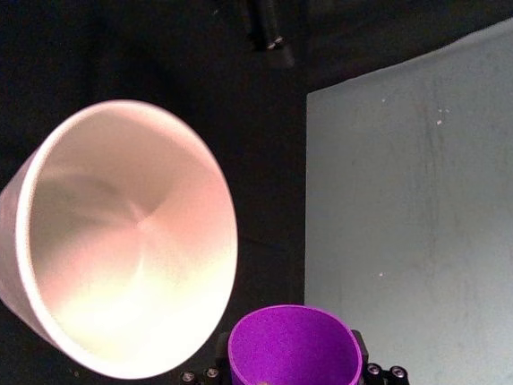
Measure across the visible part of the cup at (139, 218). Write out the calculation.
Physical size ≈ 12.7 cm
Opposite edges: (46, 339), (200, 141)
Size in the image = √((200 − 46)² + (339 − 141)²) = 251 px
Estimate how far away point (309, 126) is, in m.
0.92
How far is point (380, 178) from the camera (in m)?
0.78
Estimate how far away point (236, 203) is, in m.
0.38
